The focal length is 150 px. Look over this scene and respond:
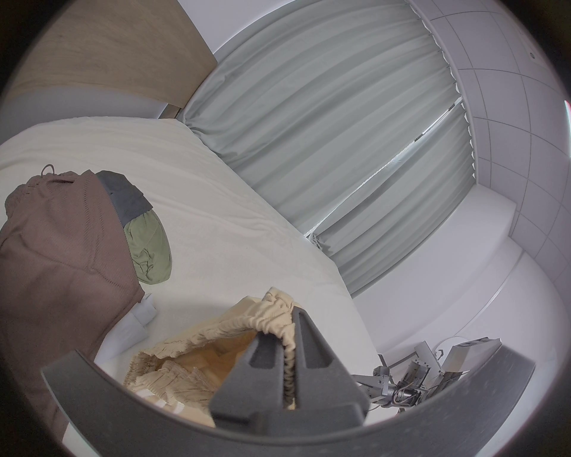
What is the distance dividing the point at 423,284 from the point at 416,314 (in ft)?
1.283

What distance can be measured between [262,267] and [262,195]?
0.789 m

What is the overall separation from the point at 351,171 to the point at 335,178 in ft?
0.510

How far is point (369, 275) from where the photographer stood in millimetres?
1822

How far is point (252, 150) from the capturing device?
1031 mm

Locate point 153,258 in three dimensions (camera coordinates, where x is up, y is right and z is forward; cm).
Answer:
(-5.4, -23.6, 22.0)

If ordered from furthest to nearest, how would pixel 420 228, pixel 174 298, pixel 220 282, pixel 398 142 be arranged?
pixel 420 228
pixel 398 142
pixel 220 282
pixel 174 298

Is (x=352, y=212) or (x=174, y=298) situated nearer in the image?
(x=174, y=298)

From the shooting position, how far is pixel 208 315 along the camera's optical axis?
10.56 inches

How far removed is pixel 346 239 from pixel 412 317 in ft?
4.612

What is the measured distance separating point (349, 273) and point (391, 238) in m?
0.646

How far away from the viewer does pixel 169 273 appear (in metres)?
0.250

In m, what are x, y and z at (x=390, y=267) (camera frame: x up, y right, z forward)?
(-0.520, 1.423, 1.814)

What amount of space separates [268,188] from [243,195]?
340mm

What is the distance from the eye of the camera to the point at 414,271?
1.625m

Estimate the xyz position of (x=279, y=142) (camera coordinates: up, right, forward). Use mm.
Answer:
(624, -39, 1023)

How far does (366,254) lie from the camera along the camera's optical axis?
5.467ft

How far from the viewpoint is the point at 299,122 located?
0.971m

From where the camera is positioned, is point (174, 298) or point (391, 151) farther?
point (391, 151)

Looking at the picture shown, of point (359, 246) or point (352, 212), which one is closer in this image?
point (352, 212)

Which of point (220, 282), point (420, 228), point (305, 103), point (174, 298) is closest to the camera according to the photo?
point (174, 298)

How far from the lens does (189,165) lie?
0.586 meters

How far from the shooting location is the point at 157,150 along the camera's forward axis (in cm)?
44.3
